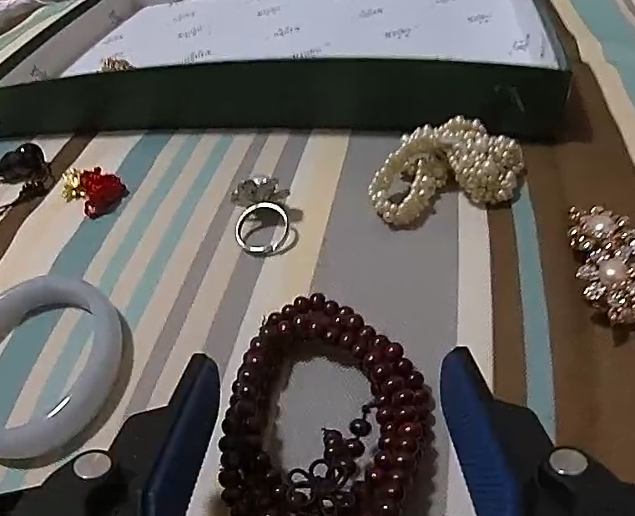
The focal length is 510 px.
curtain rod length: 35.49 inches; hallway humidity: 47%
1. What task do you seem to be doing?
Picking up beaded jewelry
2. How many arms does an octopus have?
Eight
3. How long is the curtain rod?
35.49 inches
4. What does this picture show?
It shows a gripper reaching toward assorted jewelry laid out on a striped cloth in front of a dark green box.
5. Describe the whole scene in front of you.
Several pieces of jewelry are spread out on a striped cloth, including a dark red beaded loop, a pale bangle, a silver ring, a cluster of pearly beads and a sparkly pink piece. A dark green box with a white patterned interior sits behind them. The two blue-tipped jaws of my gripper are at the bottom, on either side of the dark red beads.
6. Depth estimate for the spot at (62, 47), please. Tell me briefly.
That's 32.7 cm.
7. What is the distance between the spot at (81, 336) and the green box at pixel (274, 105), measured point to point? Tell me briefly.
Somewhere around 12.7 cm.
